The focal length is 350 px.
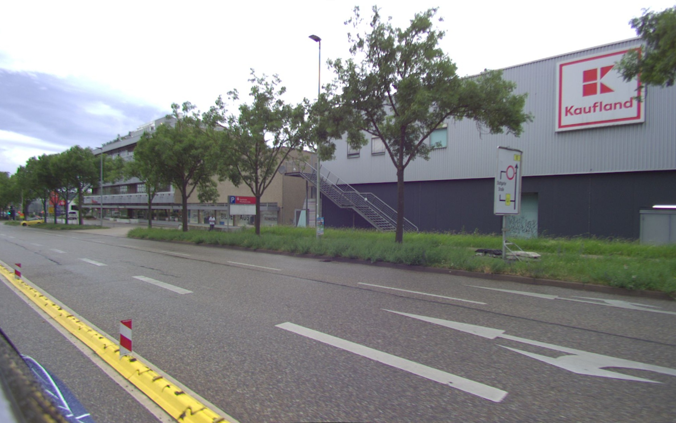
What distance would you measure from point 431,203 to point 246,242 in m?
14.9

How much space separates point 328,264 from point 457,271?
4037 millimetres

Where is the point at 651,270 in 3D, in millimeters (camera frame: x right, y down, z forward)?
(6966, 1281, 7670)

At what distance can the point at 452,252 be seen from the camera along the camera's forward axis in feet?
35.2

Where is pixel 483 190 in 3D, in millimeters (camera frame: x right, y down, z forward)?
(10241, -1292, 23894)

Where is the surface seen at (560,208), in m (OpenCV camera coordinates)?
(13.58, -0.13, 20.97)

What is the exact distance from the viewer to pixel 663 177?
1802 centimetres

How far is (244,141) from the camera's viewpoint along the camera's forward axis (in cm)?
1943

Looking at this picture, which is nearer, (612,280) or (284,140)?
(612,280)

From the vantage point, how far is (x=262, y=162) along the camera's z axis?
19953mm

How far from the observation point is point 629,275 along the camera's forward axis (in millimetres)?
7449

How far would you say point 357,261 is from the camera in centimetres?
1232

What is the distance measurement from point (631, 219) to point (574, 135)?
17.4 ft

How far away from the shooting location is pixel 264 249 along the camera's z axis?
53.4 ft

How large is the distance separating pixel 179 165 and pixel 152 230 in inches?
319

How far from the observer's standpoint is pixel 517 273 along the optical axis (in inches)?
355

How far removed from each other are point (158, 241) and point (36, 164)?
43794 millimetres

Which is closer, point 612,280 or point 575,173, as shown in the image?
point 612,280

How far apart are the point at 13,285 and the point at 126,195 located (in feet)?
241

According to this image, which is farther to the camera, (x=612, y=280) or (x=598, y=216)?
(x=598, y=216)

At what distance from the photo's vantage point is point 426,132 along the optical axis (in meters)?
13.7

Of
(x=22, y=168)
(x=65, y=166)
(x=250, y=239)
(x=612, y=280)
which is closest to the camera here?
(x=612, y=280)

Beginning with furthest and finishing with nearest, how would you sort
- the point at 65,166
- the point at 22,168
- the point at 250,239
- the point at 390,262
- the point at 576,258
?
the point at 22,168 > the point at 65,166 > the point at 250,239 > the point at 390,262 > the point at 576,258
